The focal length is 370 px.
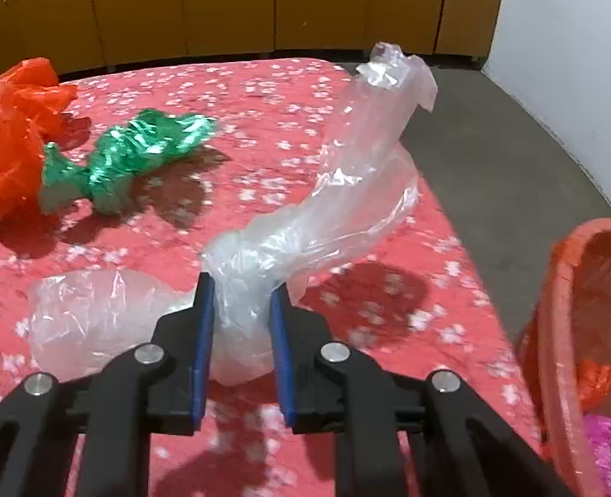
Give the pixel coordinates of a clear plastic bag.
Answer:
(339,194)

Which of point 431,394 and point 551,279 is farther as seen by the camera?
point 551,279

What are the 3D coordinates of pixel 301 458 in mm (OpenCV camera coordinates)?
(2, 84, 129)

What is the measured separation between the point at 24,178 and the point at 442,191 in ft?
3.422

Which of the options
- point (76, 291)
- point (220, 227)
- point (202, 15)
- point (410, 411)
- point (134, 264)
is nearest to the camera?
point (410, 411)

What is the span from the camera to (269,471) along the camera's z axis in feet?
0.406

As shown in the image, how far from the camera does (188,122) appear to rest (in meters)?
0.199

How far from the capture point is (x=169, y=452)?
0.402 feet

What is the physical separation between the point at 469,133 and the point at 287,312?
1375 millimetres

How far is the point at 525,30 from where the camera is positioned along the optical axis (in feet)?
4.163

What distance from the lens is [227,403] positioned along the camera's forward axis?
5.51 inches

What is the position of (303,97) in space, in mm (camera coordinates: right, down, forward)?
(1, -130, 298)

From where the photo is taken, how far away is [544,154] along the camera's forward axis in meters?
1.224

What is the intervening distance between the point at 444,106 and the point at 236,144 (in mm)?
1363

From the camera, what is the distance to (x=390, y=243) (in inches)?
8.01

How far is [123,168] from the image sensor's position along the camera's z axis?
0.183 m

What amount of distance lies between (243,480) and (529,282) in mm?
949

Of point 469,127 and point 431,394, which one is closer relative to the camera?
point 431,394
